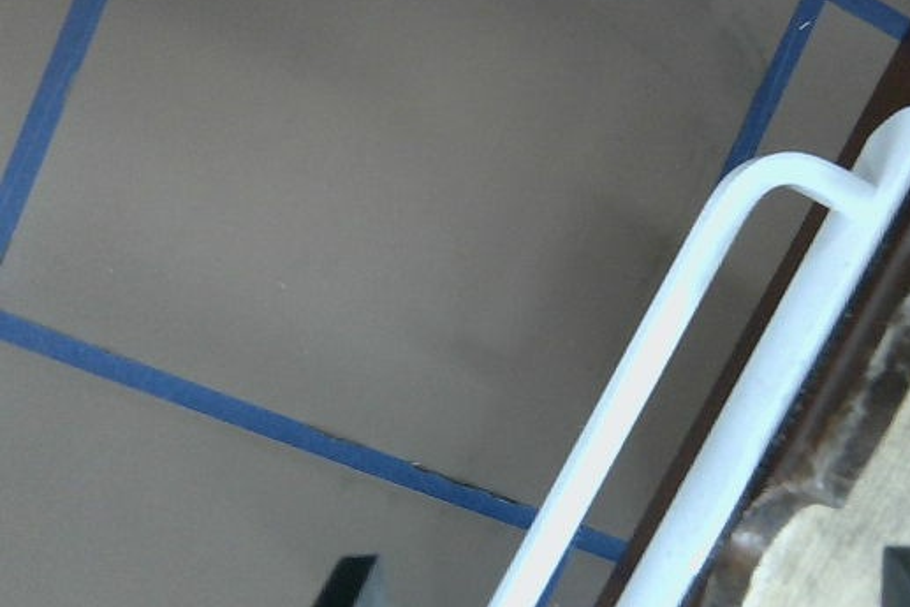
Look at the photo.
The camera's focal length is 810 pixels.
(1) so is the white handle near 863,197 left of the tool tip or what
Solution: No
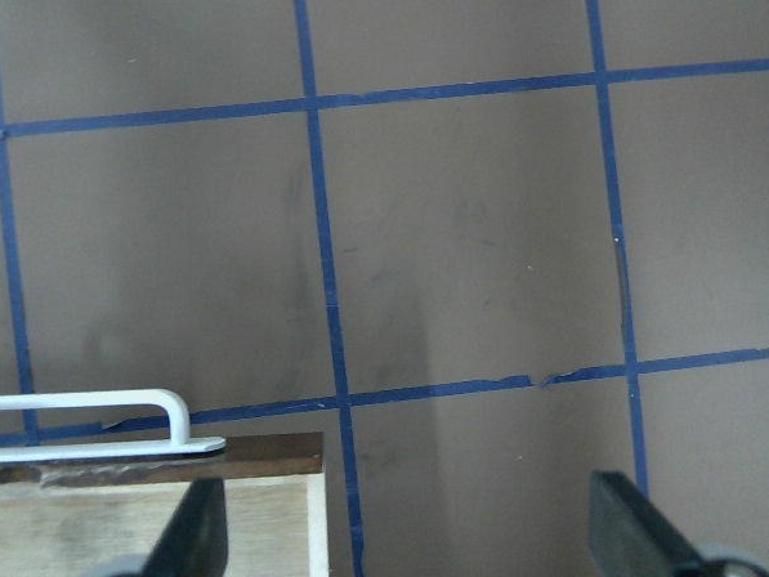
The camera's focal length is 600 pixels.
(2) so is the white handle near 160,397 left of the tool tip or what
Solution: Yes
